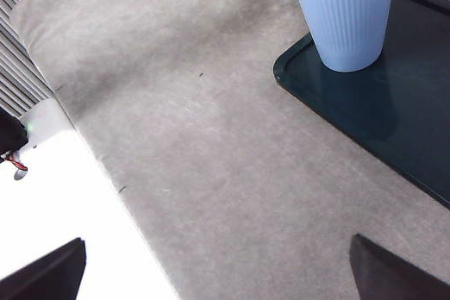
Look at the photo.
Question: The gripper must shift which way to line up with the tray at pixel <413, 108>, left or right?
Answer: right

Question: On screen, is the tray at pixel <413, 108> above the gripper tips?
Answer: yes

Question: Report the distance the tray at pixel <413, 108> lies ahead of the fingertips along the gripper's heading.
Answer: 20.9 centimeters

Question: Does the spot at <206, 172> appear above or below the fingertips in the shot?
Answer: above

